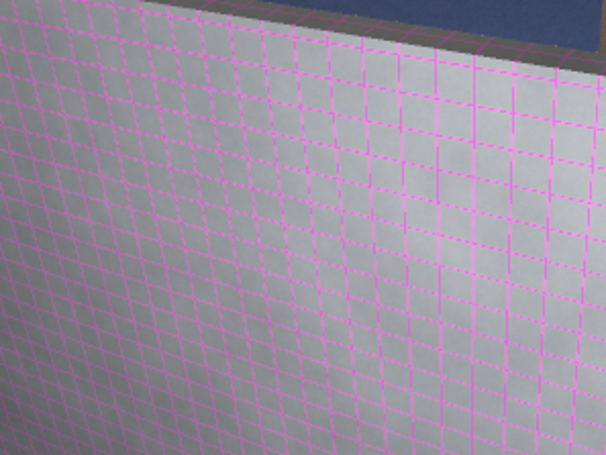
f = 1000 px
How far into the scene is the spot at pixel (68, 386), counting from the camera?
A) 463 mm
B) 693 mm
C) 1036 mm
B

How far into the scene is the spot at pixel (21, 449), counting from the camera?
A) 779 mm
B) 3429 mm
C) 7193 mm
D) 1635 mm
A

How far into the scene is the spot at pixel (578, 92), counting from the camera?
A) 374 mm
B) 780 mm
A

How far into the scene is the spot at pixel (541, 364), counting from the camera?
A) 824 mm
B) 455 mm
C) 1494 mm
D) 2707 mm
B

